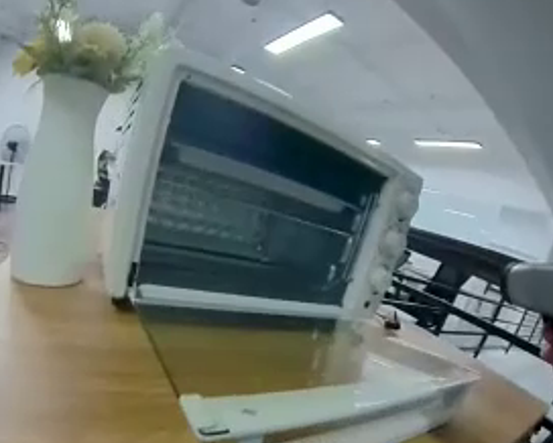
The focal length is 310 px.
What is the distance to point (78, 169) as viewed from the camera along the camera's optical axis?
314 mm

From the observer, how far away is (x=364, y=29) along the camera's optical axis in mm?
3553

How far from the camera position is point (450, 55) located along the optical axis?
5.535ft

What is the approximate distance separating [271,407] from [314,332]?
0.277 meters

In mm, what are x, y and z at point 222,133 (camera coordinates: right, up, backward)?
(-56, 95, -332)

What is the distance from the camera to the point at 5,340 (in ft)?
0.579

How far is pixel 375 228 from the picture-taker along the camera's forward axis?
1.496 feet

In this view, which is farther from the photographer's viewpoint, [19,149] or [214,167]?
[19,149]

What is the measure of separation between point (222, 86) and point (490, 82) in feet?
7.234

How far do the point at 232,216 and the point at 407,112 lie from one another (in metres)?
5.226

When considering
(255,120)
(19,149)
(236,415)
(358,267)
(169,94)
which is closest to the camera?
(236,415)

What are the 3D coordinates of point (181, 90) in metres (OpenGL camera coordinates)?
(-0.088, 0.129, -0.291)

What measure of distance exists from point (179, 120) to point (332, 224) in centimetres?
25.1

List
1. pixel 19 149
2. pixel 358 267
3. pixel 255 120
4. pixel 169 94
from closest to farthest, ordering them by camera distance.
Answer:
pixel 169 94
pixel 255 120
pixel 358 267
pixel 19 149

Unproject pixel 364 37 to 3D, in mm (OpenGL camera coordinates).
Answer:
(1073, 2308, -3676)

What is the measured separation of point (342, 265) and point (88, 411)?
0.395 m

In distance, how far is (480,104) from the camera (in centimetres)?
388.1

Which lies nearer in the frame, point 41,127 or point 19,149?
point 41,127

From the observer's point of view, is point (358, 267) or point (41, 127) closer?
point (41, 127)

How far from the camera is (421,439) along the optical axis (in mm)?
205

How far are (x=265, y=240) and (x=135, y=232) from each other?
0.549 feet

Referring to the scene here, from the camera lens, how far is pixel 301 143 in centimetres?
37.7

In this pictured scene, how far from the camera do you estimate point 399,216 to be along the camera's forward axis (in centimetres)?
46.4
